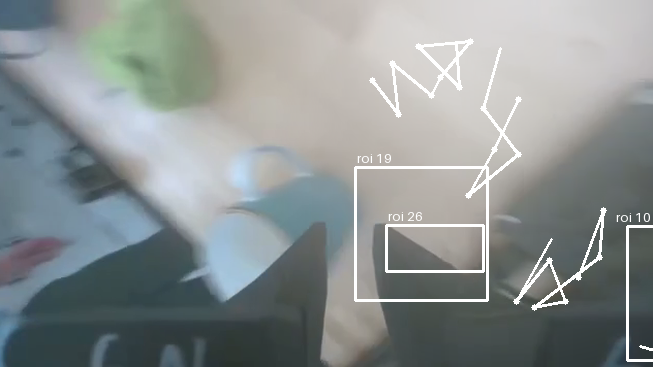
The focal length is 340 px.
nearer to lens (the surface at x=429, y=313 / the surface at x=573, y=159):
The surface at x=429, y=313.
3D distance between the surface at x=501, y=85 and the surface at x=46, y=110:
61.4 cm.
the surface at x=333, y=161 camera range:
31.5 cm.
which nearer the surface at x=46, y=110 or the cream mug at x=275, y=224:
The cream mug at x=275, y=224.
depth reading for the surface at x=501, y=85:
23.3 cm.
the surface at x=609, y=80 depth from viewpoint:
20.7 cm.
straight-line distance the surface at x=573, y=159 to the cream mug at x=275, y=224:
20.3 cm.
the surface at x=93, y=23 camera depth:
39.9 cm.
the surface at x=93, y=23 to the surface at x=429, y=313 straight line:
49.8 cm.
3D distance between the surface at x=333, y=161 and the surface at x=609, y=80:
20.5 cm.
